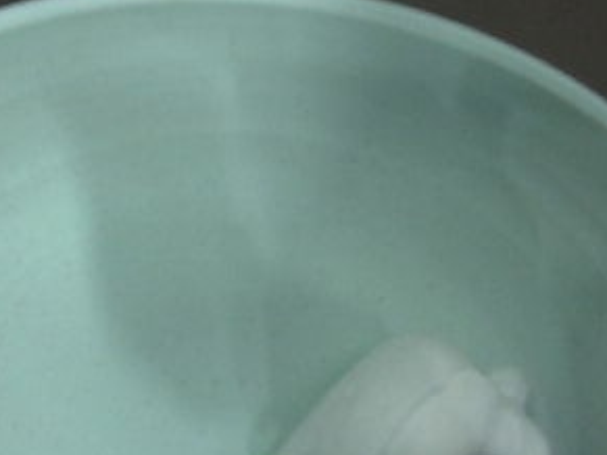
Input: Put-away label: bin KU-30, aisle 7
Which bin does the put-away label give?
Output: KU-30
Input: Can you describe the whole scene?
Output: A close-up view shows the inside of a pale green, round dish with its curved rim near the top. A smooth, whitish, rounded object with a small bump sits at the bottom right. Soft shadows fall across the dish, and the area beyond the rim is dark.
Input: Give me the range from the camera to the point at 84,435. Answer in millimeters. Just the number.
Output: 178
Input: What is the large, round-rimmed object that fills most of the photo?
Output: A bowl or plate
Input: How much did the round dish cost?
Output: The photo can't show its price
